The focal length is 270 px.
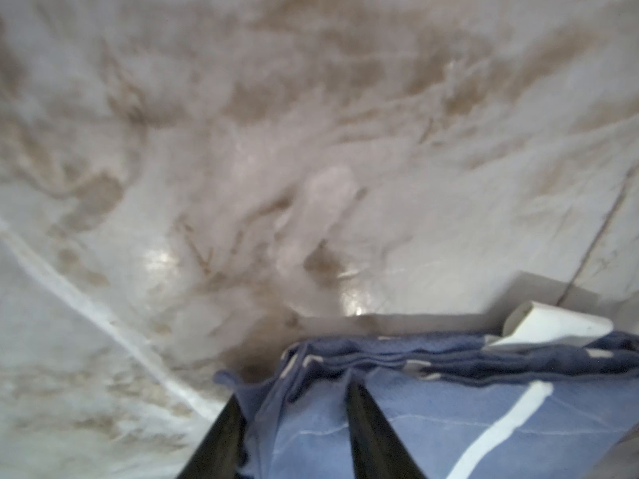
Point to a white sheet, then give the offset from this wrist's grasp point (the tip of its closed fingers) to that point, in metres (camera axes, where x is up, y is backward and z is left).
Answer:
(552, 327), offset (0.025, 0.001, -0.083)

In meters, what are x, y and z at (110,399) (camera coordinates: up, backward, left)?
(-0.048, -0.081, 0.067)

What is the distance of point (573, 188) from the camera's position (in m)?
0.08

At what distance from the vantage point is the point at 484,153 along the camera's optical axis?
0.222 feet

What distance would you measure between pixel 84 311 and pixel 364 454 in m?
0.08

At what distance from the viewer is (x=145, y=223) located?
0.191ft

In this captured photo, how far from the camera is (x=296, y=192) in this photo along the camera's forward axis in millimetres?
62

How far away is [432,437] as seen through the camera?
0.315 feet

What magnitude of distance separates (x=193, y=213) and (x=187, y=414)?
7.2 centimetres

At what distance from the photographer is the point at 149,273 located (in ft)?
0.21

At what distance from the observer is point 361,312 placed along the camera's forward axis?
0.08 meters

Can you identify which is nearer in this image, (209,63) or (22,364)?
(209,63)

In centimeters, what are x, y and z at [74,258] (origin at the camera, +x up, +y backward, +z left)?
(-0.4, -5.9, 5.7)

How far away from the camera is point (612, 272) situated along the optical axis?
9.7cm

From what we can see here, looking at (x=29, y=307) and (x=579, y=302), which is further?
(x=579, y=302)

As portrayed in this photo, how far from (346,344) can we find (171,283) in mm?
53

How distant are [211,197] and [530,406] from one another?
0.12 meters

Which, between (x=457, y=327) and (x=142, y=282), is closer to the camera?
(x=142, y=282)
